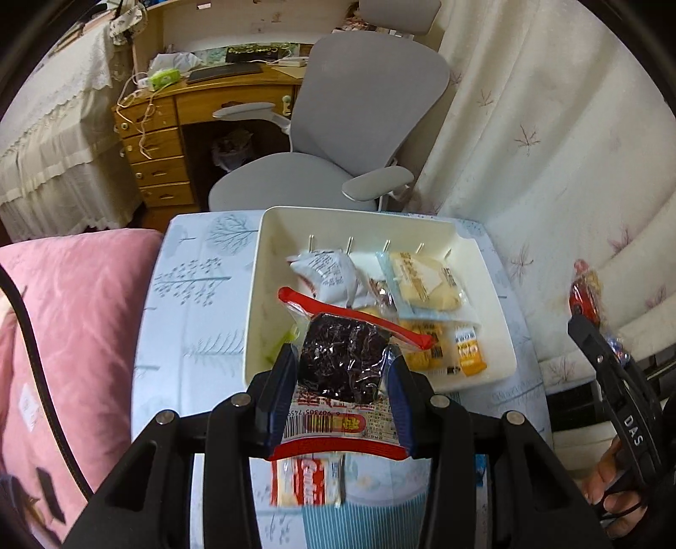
Prompt: Find the distance between the spot at pixel (420, 110) and the camera. Tell me briefly.
Response: I'd estimate 20.6 in.

Prompt: Is the gap between the camera and the spot at pixel (468, 428) smaller than 1.8 in? Answer yes or no.
Response: No

Prompt: the camera and the spot at pixel (515, 394) more than 20 in apart? Answer yes or no.
Response: No

Prompt: Depth of the spot at pixel (547, 207) from the viewer? Tell me briefly.
Response: It's about 13.4 in away.

Prompt: Is the spot at pixel (360, 357) farther from the camera than the spot at pixel (401, 105)? Answer yes or no.
Response: No

